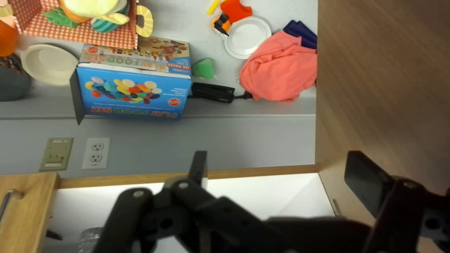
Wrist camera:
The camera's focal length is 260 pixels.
Would the outlet at (96,151) turn out too wide for fingers spreading to 3.9 centimeters?
yep

The curved silver metal handle at (13,192) is where the outlet at (96,151) needs to go. Does it have to move closer to the camera or farther from the camera?
closer

To place the outlet at (96,151) at the horizontal centre of the image, should we move it left or right?
right

